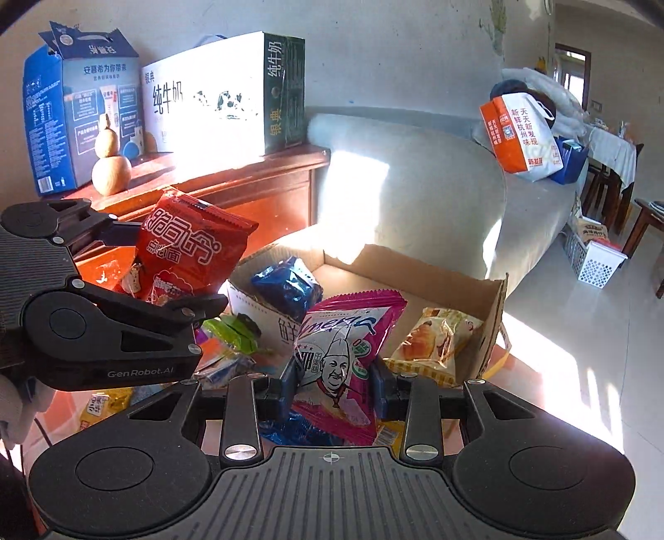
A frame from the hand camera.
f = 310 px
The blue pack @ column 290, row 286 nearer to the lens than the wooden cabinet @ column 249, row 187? yep
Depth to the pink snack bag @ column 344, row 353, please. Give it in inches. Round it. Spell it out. five inches
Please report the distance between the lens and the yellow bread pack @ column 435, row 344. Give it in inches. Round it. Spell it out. twelve inches
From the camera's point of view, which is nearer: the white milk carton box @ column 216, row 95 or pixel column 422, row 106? the white milk carton box @ column 216, row 95
